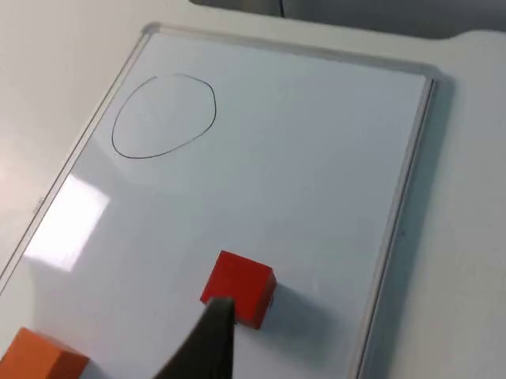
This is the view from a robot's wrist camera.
Give the 3D coordinates of the hand-drawn circle relative to the camera origin, in cm, with the axis convention x right, y down, z forward.
Answer: (-10.0, -11.2, 58.4)
